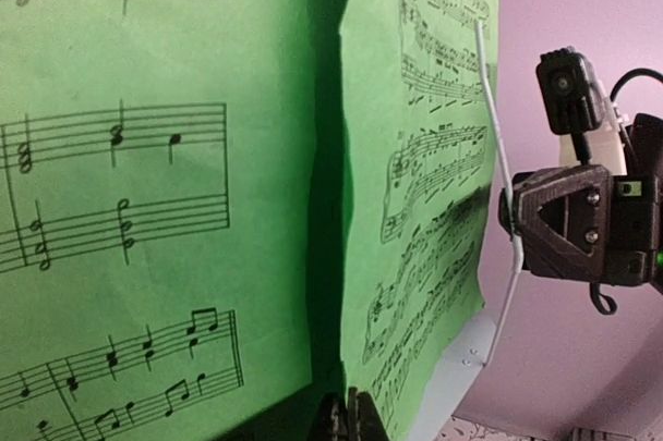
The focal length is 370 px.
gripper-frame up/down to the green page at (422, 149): Up by 5 cm.
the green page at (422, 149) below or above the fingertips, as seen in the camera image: Above.
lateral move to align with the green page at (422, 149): Right by 3 cm.
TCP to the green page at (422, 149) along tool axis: 7 cm.
